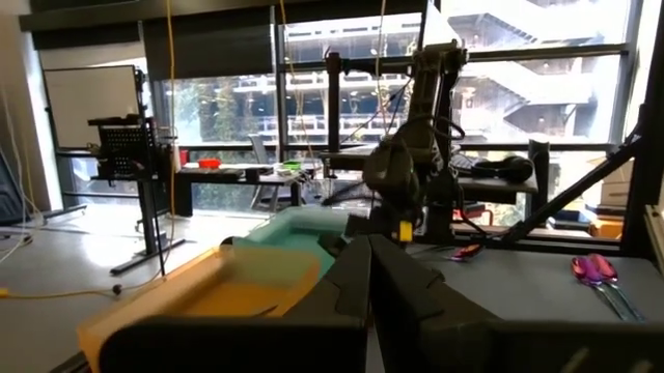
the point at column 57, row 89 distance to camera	333 centimetres.
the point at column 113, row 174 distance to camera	234 centimetres.
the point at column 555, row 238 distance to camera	70 centimetres.
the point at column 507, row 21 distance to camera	281 centimetres.
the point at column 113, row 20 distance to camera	367 centimetres.
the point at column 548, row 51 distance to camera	280 centimetres.
